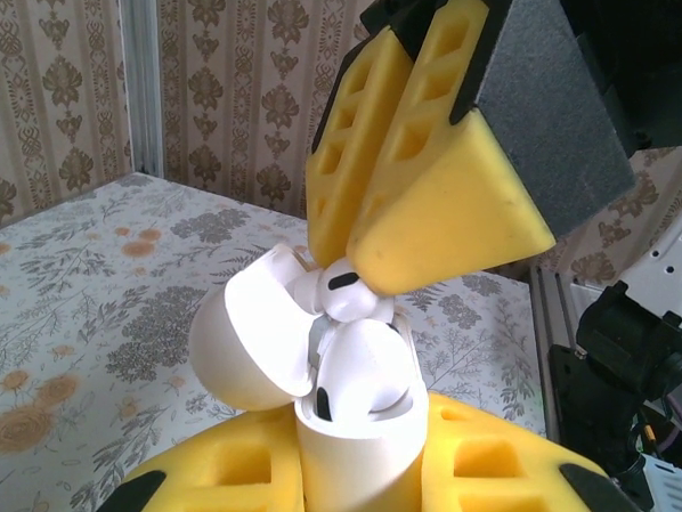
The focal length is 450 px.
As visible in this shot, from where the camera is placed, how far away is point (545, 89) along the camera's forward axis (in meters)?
0.083

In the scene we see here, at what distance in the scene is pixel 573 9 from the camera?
0.099m

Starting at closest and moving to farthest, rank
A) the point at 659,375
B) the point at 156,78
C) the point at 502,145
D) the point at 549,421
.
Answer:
the point at 502,145, the point at 659,375, the point at 549,421, the point at 156,78

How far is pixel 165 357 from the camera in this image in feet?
1.462

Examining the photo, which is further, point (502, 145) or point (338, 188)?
point (338, 188)

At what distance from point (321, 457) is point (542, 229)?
0.194 feet

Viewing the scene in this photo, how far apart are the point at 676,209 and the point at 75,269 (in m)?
0.819

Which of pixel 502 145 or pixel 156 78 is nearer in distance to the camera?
pixel 502 145

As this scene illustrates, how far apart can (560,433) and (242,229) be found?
1.638 ft

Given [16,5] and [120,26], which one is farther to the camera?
[120,26]

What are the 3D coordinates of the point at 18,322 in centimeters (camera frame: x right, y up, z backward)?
(-32.7, -6.7, -45.6)

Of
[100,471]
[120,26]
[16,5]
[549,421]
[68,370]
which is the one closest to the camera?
[100,471]

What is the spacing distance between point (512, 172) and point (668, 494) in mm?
472

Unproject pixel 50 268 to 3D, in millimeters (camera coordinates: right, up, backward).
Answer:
(-348, -15, -537)

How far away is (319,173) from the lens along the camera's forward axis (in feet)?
0.388

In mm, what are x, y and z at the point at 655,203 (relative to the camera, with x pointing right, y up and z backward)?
(461, 77, -633)

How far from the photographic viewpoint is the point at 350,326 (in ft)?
0.240

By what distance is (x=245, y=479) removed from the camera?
0.070 m

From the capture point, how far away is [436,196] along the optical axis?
3.25 inches

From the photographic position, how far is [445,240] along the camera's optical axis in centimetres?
8.8

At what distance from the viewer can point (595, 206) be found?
0.309 ft

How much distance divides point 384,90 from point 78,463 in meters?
0.371

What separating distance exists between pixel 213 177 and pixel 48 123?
27.3 cm
